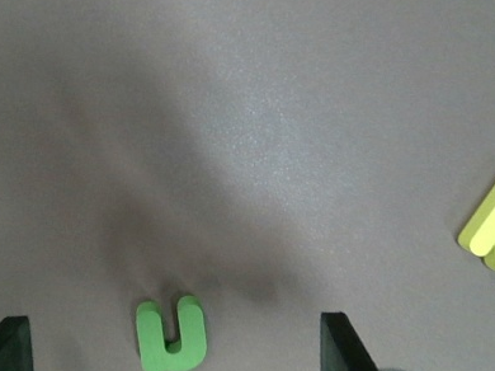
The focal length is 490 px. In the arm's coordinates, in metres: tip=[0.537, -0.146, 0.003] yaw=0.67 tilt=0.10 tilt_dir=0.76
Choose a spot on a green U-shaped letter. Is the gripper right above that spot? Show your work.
Green U-shaped letter: at (179, 356)
Going straight down, the gripper lands at: (176, 319)
Gap right in the picture ≈ 0.001 m
Gap up in the picture ≈ -0.013 m
Picture right, in the arm's axes = (cos(yaw), sin(yaw)) = (cos(0.67), sin(0.67)) = (0.784, 0.621)
Picture up, in the arm's axes = (-sin(yaw), cos(yaw)) = (-0.621, 0.784)
Move = gap right × picture right + gap up × picture up = 0.001 × (0.784, 0.621) + (-0.013) × (-0.621, 0.784) = (0.009, -0.010) m
New position = tip + move = (0.537, -0.146) + (0.009, -0.010) = (0.546, -0.156) m
Distance to move = √(0.009² + (-0.010)²) = 0.013 m
Lined up (within 0.02 m)? 0.013 < 0.02, so yes
